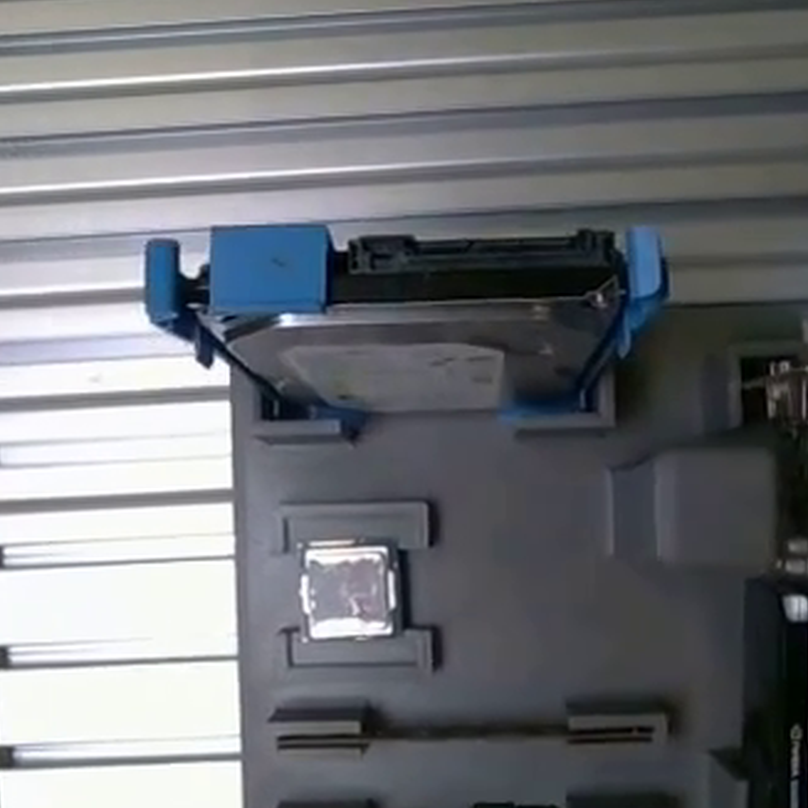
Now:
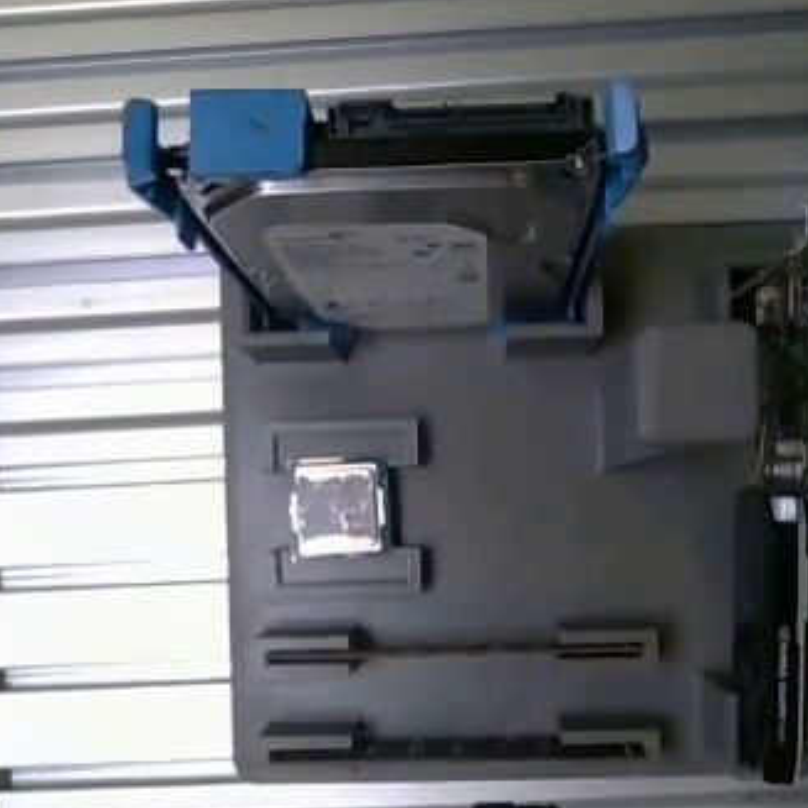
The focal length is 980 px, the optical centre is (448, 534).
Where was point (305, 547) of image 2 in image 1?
[315, 629]
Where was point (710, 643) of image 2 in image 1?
[719, 724]
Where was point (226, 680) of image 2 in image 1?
[235, 757]
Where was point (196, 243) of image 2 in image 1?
[213, 356]
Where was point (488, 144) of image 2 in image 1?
[508, 279]
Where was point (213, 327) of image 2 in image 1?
[222, 405]
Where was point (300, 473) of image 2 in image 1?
[310, 556]
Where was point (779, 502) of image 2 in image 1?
[791, 601]
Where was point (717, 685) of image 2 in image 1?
[727, 769]
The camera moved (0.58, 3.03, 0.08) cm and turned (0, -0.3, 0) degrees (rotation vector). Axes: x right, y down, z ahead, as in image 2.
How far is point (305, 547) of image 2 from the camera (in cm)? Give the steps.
Match in image 1: (315, 629)
Lens distortion: small
Without the rotation = (315, 629) rotated by (0, 0.3, 0) degrees = (320, 629)
Shift in y = 629 - 547 = 82 px
Pixels from centre = 629 - 534 = 95 px
Depth = (focal length * move down - pixels from centre * move ahead) / shift = (980 * 3.03 - 95 * 0.08) / 82 = (2969.4 - 7.6) / 82 = 2961.8 / 82 = 36.1 cm
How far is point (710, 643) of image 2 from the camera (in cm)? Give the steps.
Match in image 1: (719, 724)
Lens distortion: small
Without the rotation = (719, 724) rotated by (0, 0.3, 0) degrees = (725, 724)
Shift in y = 724 - 643 = 81 px
Pixels from centre = 724 - 534 = 190 px
Depth = (focal length * move down - pixels from centre * move ahead) / shift = (980 * 3.03 - 190 * 0.08) / 81 = (2969.4 - 15.2) / 81 = 2954.2 / 81 = 36.5 cm
